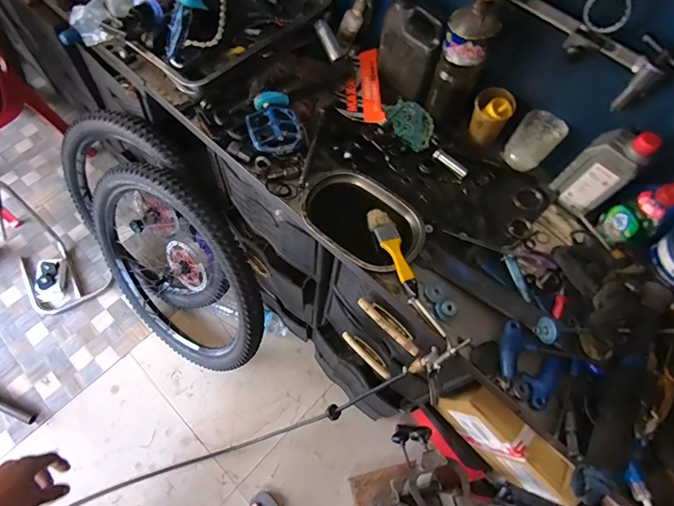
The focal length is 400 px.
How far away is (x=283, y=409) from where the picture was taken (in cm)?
135.6

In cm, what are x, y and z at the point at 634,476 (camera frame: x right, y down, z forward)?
(38.8, 29.3, 56.2)

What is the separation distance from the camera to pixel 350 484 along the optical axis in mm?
1237

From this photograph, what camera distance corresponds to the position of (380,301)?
0.759 metres

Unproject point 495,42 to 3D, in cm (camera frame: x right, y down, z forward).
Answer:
(25.6, -34.2, 67.9)

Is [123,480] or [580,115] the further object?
[123,480]

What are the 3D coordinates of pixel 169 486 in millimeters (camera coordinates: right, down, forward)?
(-535, 743, 1242)

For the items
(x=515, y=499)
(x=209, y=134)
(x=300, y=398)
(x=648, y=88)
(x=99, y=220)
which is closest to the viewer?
(x=648, y=88)

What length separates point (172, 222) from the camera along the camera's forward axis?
1.243 m

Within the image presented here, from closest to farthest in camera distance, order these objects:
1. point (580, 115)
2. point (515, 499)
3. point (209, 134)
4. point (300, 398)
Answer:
point (580, 115) < point (209, 134) < point (515, 499) < point (300, 398)

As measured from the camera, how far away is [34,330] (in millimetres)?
1399

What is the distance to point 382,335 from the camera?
85.4 cm

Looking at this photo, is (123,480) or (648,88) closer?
(648,88)

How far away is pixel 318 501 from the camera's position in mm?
1221

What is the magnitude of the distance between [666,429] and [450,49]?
0.632 metres

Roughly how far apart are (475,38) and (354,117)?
0.805 feet

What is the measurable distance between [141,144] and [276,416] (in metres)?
0.955

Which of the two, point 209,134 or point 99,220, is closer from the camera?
point 209,134

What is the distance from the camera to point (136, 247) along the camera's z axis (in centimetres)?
149.1

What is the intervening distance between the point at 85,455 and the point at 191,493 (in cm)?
36.9

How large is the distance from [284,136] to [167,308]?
2.966 ft

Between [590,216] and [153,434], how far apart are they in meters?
1.364

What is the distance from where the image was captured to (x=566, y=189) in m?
0.742
